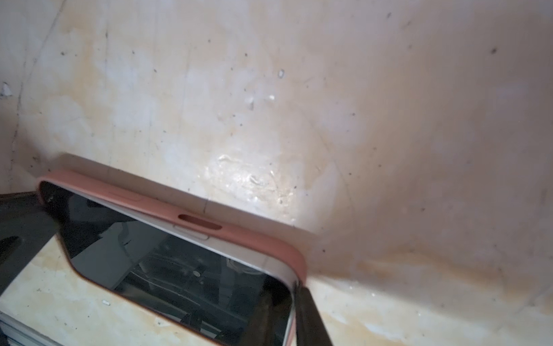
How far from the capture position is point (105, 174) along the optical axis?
4.81 inches

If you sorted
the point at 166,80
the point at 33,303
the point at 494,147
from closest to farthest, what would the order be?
the point at 494,147 → the point at 166,80 → the point at 33,303

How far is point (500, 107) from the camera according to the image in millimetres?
62

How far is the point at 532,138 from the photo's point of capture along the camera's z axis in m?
0.062

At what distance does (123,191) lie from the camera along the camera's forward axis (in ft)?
0.385

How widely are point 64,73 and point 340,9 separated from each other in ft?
0.399

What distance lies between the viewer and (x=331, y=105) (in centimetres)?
7.6

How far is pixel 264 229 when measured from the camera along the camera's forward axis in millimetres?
103

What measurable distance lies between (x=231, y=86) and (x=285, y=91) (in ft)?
0.067

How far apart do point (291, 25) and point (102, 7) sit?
0.075 metres

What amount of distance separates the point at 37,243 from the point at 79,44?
3.91 inches

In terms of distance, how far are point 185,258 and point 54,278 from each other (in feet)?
0.514

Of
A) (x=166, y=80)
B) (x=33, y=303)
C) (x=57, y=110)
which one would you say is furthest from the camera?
(x=33, y=303)

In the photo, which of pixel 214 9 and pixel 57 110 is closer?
pixel 214 9

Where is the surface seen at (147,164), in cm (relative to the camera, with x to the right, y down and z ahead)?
(-6.2, -0.4, 11.1)

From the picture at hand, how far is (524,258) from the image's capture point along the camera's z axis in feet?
0.240

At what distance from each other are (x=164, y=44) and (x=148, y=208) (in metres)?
0.067

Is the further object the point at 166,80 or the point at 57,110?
the point at 57,110

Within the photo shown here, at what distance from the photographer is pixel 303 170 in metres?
0.087

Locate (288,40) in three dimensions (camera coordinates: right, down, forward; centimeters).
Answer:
(0.4, -4.0, 7.3)

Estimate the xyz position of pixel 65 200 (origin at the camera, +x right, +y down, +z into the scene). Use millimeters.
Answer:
(-112, 14, 125)

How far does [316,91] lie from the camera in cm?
7.6
